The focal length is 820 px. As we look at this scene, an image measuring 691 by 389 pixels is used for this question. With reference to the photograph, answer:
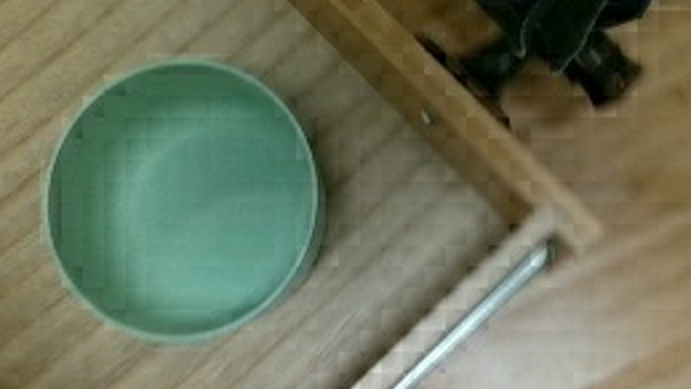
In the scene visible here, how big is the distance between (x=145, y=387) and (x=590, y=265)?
21.0cm

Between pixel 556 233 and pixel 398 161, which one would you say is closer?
pixel 556 233

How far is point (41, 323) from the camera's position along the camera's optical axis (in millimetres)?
388

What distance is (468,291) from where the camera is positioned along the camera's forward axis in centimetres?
28.5

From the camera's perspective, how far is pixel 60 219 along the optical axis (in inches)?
13.40

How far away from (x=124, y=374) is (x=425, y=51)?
20.4 centimetres

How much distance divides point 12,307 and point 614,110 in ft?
0.969

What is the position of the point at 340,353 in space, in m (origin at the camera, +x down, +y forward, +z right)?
(0.071, 0.368, -0.002)

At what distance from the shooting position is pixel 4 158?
15.89 inches

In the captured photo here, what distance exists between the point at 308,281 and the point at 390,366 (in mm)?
98

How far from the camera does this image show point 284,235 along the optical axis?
373mm

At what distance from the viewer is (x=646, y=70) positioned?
38.2cm

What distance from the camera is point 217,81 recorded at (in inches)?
13.89

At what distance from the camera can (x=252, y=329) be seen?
1.231ft

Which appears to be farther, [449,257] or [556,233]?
[449,257]

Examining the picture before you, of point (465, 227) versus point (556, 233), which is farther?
point (465, 227)

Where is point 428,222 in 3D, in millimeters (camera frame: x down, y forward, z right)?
(13, 371, 37)

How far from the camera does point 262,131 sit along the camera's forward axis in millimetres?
379

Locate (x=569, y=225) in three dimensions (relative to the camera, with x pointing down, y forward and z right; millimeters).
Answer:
(10, 278, 77)

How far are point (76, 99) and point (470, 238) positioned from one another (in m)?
0.200
